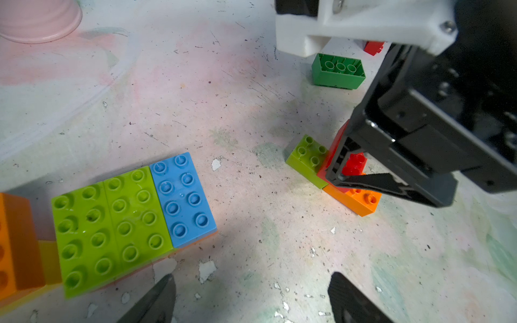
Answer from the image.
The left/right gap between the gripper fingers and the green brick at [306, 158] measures five centimetres to the right.
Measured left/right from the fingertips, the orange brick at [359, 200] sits ten centimetres to the right.
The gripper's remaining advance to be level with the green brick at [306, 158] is eleven centimetres.
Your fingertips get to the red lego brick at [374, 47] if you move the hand nineteen centimetres to the right, twelve centimetres up and twenty-seven centimetres forward.
